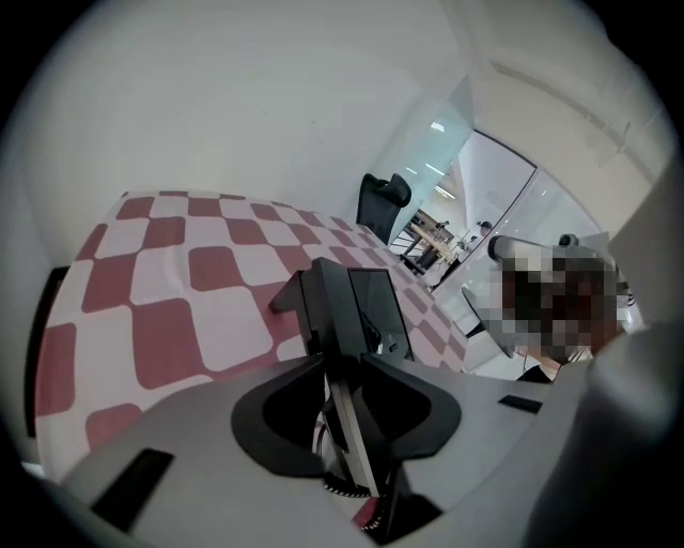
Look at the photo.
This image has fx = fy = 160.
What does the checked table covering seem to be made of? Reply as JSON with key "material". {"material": "fabric"}
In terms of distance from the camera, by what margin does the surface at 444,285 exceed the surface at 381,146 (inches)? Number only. 35.1
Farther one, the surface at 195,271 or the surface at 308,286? surface at 195,271
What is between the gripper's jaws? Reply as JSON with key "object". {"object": "black box-like object"}
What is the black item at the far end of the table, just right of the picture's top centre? An office chair
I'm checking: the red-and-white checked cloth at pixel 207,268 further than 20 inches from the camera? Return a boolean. False
